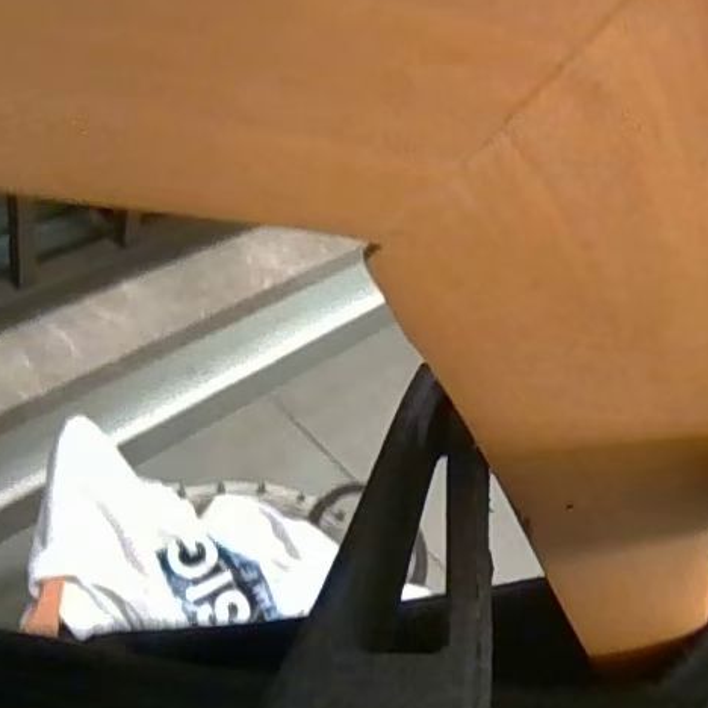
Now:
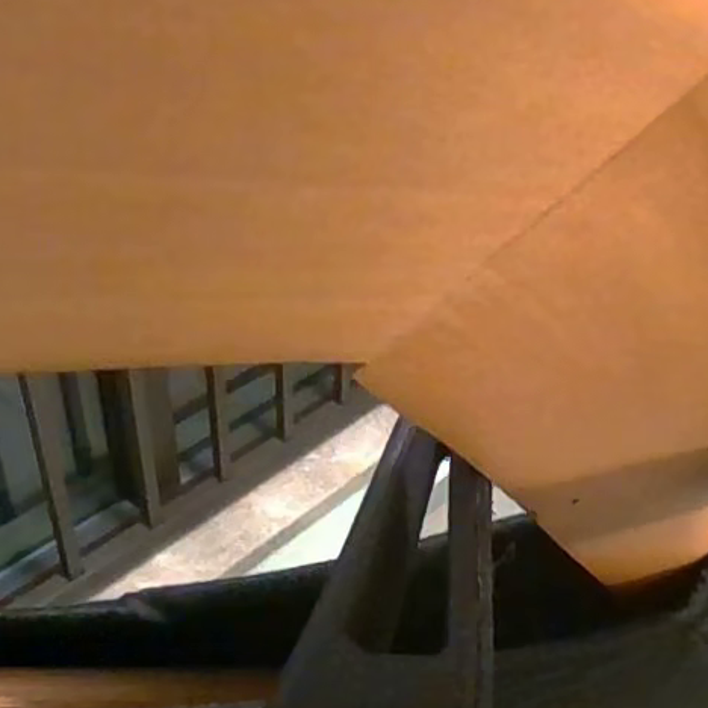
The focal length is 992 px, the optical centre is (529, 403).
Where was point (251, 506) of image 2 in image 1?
[235, 252]
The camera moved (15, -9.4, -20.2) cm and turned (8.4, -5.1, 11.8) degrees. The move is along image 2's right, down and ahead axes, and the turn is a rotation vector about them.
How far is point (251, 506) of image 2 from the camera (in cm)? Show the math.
Same point in image 1: (235, 252)
Lens distortion: small
Corrected for the turn = (235, 252) rotated by (-8.4, 5.1, -11.8) degrees = (321, 452)
Disparity in x = 321 - 251 = 70 px
Pixels from centre = 321 - 529 = -208 px
Depth = (focal length * move right - pixels from centre * move ahead) / disparity = (992 * 15 - (-208) * (-20.2)) / 70 = (14880 - 4201.6) / 70 = 10678.4 / 70 = 152.5 cm
